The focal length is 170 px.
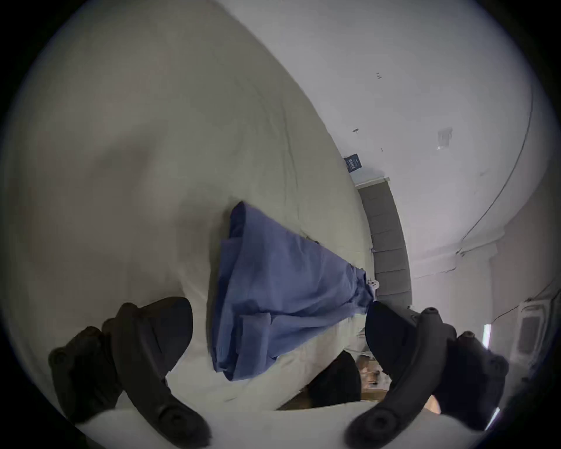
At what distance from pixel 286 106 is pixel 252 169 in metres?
0.31

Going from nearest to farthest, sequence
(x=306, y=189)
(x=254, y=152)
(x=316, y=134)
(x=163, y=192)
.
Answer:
(x=163, y=192), (x=254, y=152), (x=306, y=189), (x=316, y=134)

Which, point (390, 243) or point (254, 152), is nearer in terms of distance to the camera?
point (254, 152)

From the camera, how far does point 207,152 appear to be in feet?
0.45

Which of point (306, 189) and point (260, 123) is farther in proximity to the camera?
point (306, 189)

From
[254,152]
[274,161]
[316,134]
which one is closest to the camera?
[254,152]

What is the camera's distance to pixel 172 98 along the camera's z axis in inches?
4.20

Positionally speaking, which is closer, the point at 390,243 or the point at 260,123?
the point at 260,123

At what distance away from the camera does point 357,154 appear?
1164 millimetres

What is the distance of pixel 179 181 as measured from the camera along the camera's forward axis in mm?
110

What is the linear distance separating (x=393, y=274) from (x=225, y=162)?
4.103 ft

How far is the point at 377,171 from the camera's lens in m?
1.30

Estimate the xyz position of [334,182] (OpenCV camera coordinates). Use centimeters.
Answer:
(19.4, -15.3, 56.9)

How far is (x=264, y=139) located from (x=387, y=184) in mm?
1446

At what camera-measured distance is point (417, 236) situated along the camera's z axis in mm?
2552

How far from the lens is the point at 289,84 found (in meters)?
0.51

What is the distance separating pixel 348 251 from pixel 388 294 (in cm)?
75.6

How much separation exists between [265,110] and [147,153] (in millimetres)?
240

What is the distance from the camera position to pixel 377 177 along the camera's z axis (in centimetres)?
136.6

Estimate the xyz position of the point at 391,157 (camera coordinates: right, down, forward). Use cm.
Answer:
(93.3, -57.5, 112.4)

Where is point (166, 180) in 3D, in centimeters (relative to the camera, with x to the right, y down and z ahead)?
(-8.4, -3.3, 10.1)

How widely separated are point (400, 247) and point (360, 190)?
0.63 meters

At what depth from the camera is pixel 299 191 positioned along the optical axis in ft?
0.95
